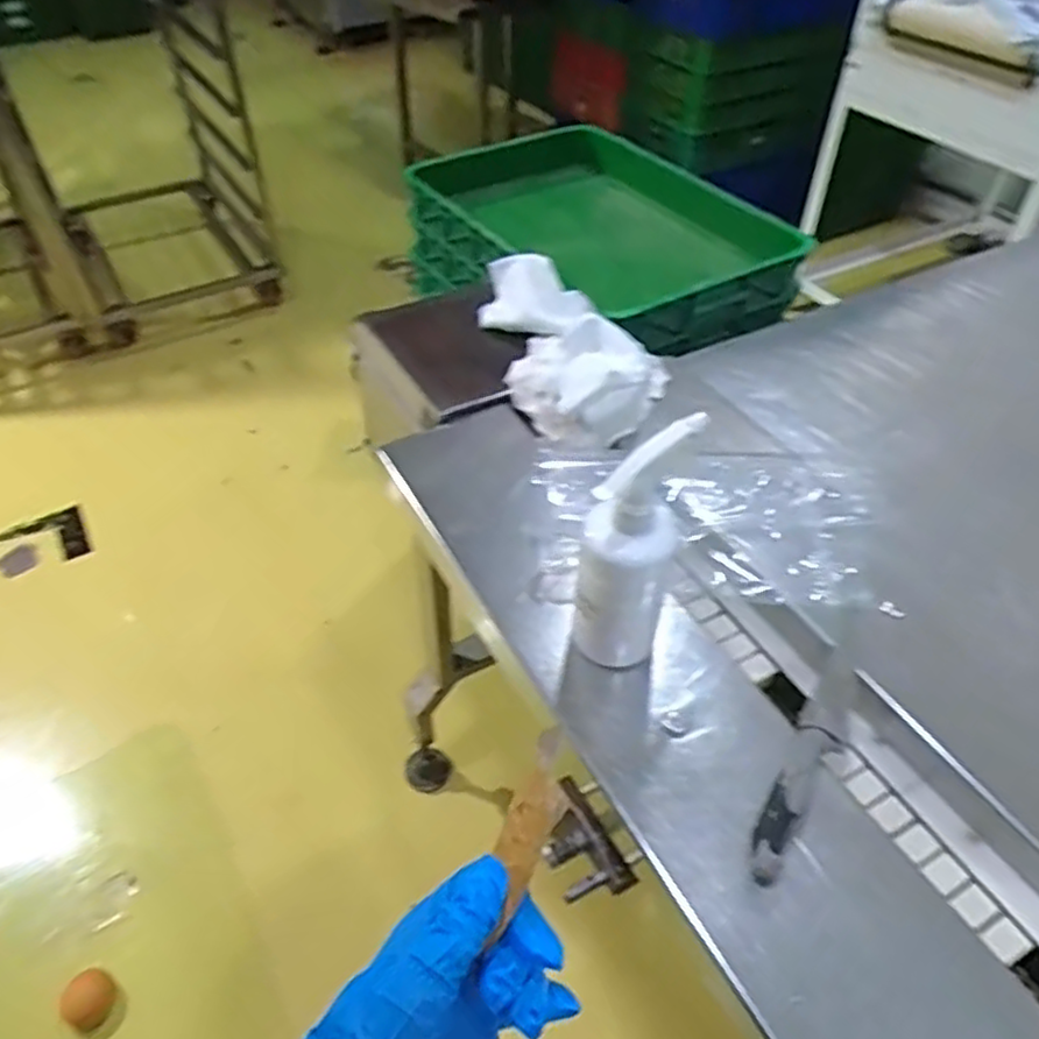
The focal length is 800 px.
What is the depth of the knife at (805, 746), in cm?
61.4
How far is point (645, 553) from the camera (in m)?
0.573
